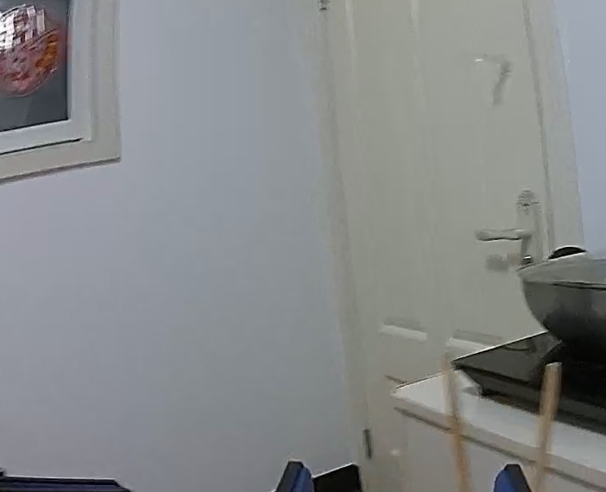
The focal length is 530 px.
How far is point (x=129, y=30) from me, looking through this camera? Use cm. No need to be exact. Don't use digits.
One hundred fifty-eight centimetres
Quick one: point (x=354, y=464) or point (x=497, y=332), which is farther out from the camera?
Point (x=354, y=464)
What's the depth of point (x=154, y=433) in this frame? Use cm. No need to be exact. Don't use digits.
One hundred fifty-seven centimetres
